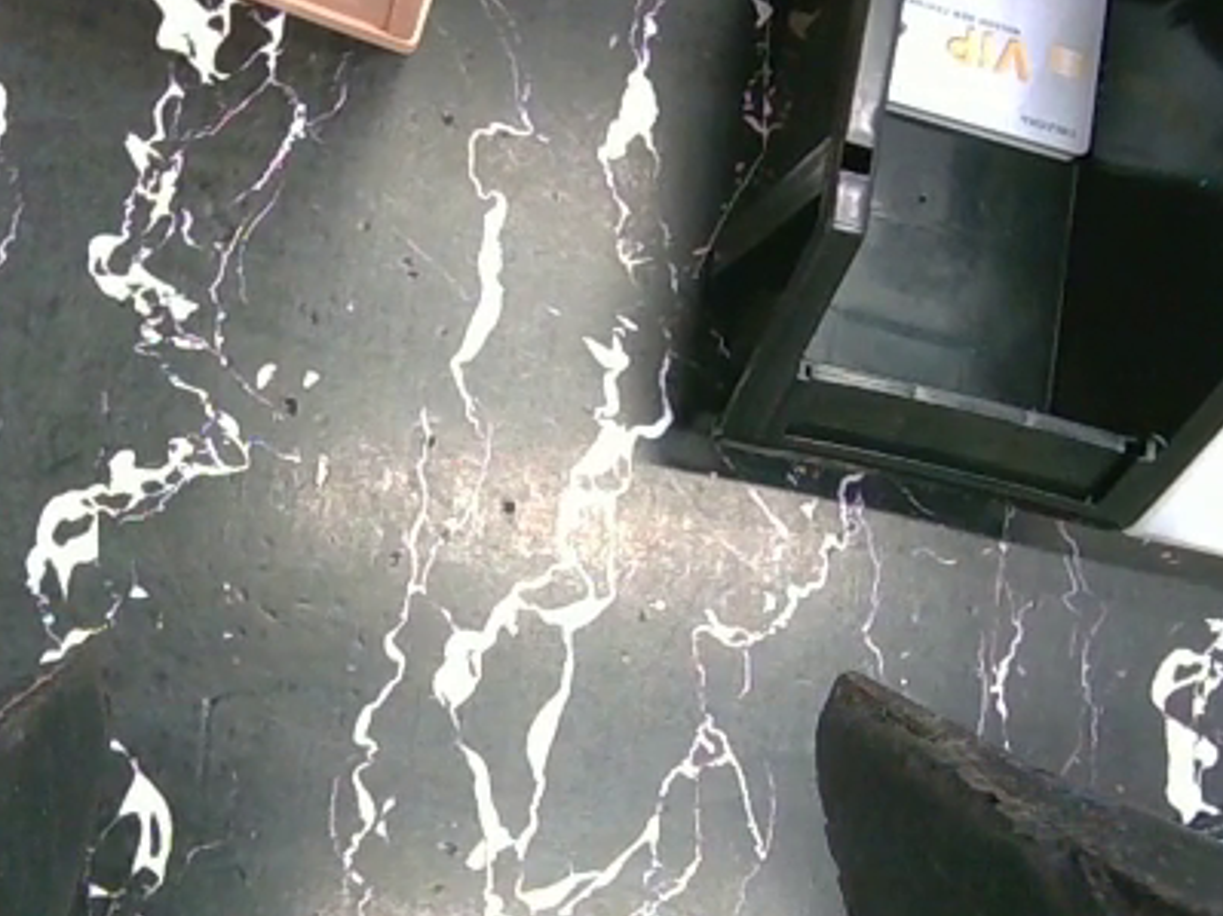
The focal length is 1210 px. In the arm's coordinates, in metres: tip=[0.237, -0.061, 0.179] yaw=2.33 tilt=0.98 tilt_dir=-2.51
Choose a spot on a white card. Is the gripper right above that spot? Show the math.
White card: at (1000, 41)
Spot straight below the gripper: (347, 676)
Error right in the picture: about 0.188 m
Error up in the picture: about 0.187 m
Picture right, in the arm's axes = (cos(yaw), sin(yaw)) = (cos(2.33), sin(2.33)) = (-0.688, 0.725)
Picture up, in the arm's axes = (-sin(yaw), cos(yaw)) = (-0.725, -0.688)
Move = error right * picture right + error up * picture up = 0.188 * (-0.688, 0.725) + 0.187 * (-0.725, -0.688) = (-0.265, 0.008) m
Goal = tip + move = (0.237, -0.061) + (-0.265, 0.008) = (-0.028, -0.053) m
Length of the move = sqrt((-0.265)^2 + 0.008^2) = 0.265 m
Lined up (within 0.02 m)? 0.265 >= 0.02, so no
